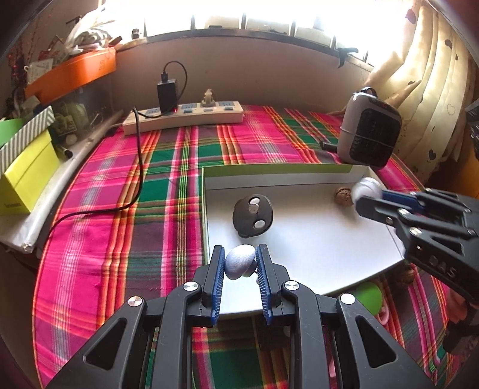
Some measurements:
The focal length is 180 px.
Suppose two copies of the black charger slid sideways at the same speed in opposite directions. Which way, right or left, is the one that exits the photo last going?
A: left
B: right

B

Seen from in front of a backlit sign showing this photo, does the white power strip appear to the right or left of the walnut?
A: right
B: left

B

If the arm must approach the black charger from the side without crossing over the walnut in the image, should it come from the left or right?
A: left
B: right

A

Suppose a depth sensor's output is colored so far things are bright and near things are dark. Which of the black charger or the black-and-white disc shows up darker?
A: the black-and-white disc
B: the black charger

A

